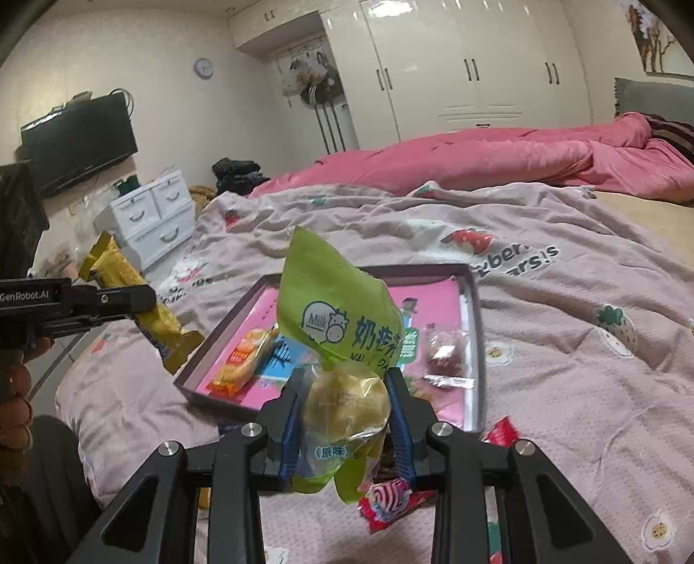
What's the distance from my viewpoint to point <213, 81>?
191.1 cm.
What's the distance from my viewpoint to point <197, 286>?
48.2 cm.
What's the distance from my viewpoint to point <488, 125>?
201.4 cm.
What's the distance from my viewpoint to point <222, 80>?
201.9 cm.
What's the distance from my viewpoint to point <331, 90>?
271.1 cm.
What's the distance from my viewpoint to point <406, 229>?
45.2 cm.
